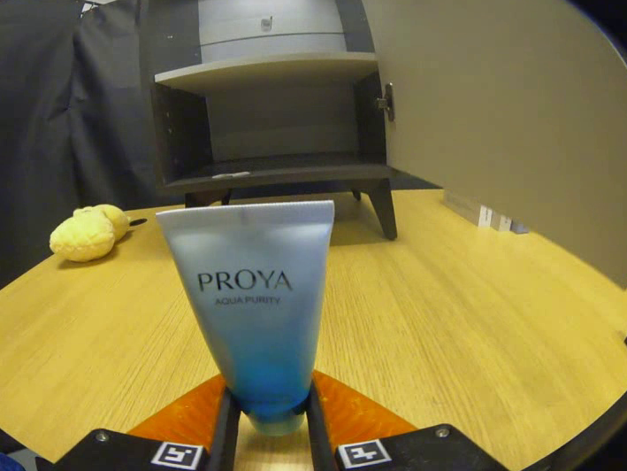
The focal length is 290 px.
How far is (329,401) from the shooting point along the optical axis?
0.342 feet

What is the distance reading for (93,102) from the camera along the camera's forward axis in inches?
25.42

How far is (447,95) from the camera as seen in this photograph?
203 mm

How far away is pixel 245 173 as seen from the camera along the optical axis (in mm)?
394

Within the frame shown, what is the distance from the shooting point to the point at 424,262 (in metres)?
0.363

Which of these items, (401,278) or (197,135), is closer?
(401,278)

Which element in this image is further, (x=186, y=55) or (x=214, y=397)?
(x=186, y=55)

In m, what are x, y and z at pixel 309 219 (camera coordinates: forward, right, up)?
(0.074, -0.001, 0.005)

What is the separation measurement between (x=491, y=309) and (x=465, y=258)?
0.419 ft

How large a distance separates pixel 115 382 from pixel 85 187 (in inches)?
35.37

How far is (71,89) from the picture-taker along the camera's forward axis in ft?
2.049

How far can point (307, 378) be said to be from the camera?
103mm

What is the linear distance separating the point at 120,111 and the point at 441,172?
0.899 meters

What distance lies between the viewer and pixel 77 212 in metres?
0.397

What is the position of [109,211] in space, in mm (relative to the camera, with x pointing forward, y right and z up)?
(450, -383, 59)

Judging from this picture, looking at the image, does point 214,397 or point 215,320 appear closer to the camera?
point 215,320

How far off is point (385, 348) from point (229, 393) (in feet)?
0.486

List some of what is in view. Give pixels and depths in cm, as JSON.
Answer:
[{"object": "table", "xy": [454, 309], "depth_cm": 25.7}, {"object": "tube", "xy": [256, 300], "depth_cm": 7.7}, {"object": "soft yellow toy", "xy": [87, 234], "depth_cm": 37.0}, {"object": "cabinet", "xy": [269, 61], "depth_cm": 31.0}]
